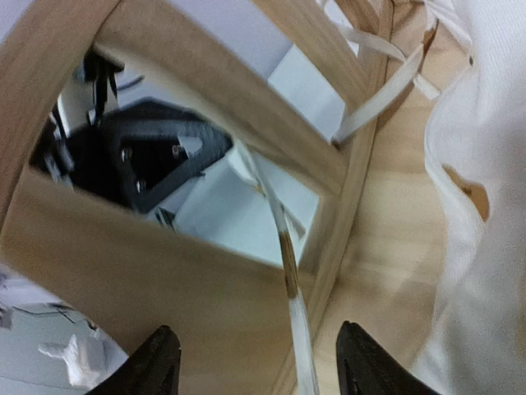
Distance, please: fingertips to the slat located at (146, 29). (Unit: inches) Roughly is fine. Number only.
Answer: 4
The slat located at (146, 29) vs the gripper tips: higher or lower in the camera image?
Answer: higher
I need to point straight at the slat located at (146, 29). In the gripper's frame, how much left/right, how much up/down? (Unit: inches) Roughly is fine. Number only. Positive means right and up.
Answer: [-1, 4]
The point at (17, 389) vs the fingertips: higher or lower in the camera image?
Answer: lower
